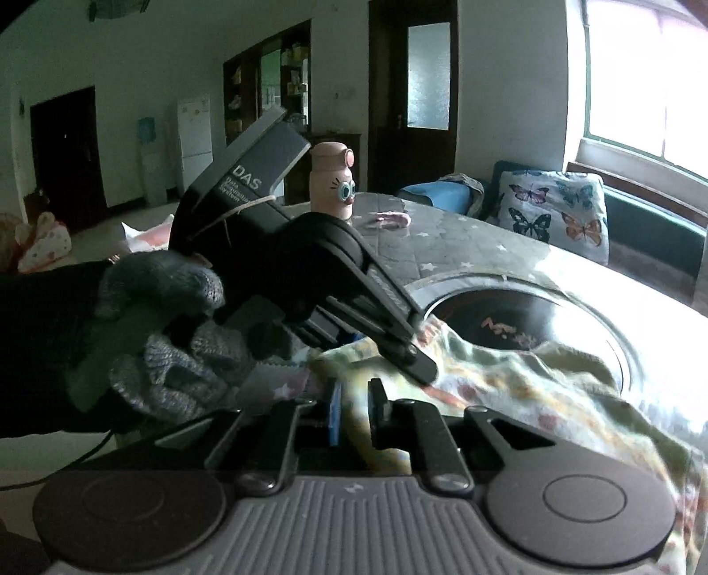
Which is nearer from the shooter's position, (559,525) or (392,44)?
(559,525)

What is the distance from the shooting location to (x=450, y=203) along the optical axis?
1.552 meters

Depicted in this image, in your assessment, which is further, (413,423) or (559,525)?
(413,423)

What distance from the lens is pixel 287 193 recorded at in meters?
3.421

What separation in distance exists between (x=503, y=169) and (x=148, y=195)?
434.5cm

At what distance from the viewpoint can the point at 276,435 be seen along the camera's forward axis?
73 mm

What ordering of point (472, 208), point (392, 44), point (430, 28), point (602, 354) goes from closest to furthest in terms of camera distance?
point (602, 354)
point (472, 208)
point (430, 28)
point (392, 44)

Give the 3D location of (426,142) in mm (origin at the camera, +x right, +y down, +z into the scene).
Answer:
(591, -1326, 2390)

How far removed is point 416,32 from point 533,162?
1.587m

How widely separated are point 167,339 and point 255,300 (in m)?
0.050

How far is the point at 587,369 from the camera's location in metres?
0.245

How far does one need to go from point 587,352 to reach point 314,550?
0.350m

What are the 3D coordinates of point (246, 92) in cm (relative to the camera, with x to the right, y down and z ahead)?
(-146.5, -290.9, 363.0)

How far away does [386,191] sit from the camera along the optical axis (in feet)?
9.013

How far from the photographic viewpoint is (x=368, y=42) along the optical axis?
2.107m

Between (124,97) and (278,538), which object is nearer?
(278,538)

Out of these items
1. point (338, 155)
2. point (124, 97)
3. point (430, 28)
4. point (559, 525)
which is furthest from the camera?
point (124, 97)

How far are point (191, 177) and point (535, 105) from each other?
399.8 cm

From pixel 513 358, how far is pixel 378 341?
5.26 inches

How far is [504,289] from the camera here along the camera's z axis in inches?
15.72

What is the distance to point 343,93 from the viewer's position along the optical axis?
8.264 ft

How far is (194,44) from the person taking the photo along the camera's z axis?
10.526 feet

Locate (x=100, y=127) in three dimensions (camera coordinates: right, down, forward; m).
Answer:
(-3.426, -2.413, 2.949)
